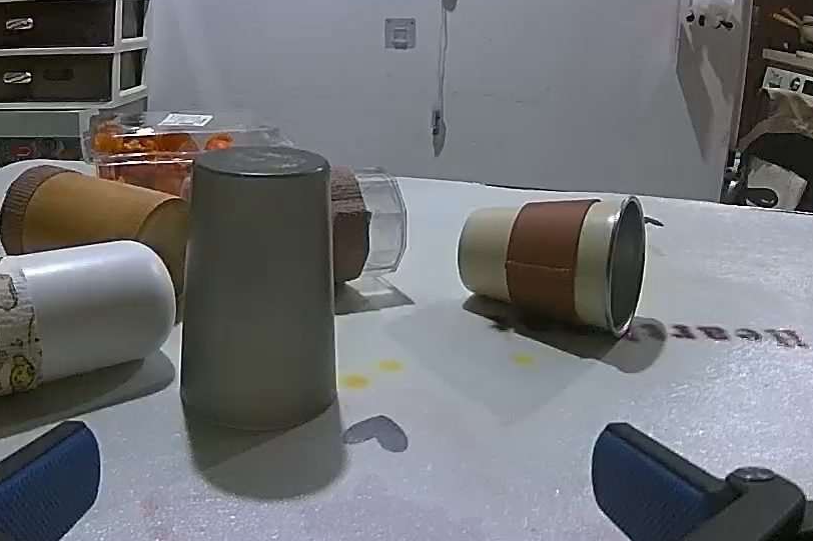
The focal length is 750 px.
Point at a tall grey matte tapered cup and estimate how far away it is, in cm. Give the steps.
Pixel: (260, 294)
Opposite edges: (258, 147), (258, 430)
Apparent span = 430 - 147 = 283 px
True span ~ 12.5 cm
Depth = focal length * true span / apparent span = 750 * 12.5 / 283 = 33.1 cm
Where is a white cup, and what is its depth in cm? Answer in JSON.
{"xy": [44, 317], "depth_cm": 31.4}
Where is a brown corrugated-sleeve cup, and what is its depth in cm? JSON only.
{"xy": [49, 208], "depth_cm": 42.5}
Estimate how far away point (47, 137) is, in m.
1.10
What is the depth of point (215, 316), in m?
0.31
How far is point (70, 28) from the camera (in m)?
1.12
